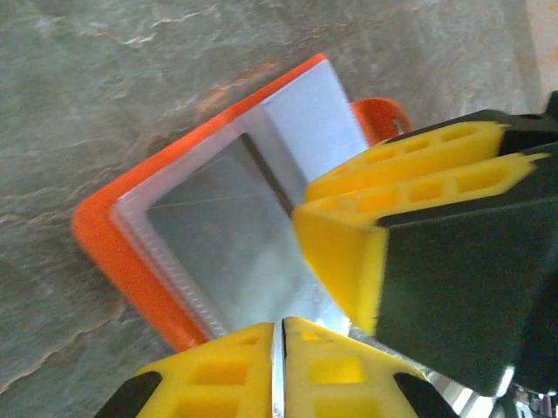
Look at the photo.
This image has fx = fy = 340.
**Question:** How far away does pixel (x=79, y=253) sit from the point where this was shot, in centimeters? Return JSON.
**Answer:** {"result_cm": 9.7}

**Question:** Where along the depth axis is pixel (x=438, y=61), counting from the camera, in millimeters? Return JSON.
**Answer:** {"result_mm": 269}

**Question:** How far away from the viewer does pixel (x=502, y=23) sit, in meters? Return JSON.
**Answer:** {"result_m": 0.398}

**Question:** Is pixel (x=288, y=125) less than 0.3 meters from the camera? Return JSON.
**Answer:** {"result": true}

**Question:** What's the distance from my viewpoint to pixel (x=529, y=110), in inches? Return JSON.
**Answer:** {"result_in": 17.1}

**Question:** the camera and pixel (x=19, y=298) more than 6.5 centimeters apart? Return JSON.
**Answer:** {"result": true}

